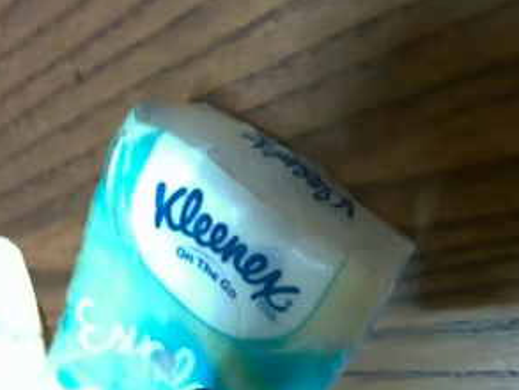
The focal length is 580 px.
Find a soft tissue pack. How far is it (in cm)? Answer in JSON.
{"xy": [240, 265], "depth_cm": 9.3}
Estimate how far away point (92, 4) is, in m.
0.117
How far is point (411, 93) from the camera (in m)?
0.100
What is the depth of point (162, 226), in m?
0.096
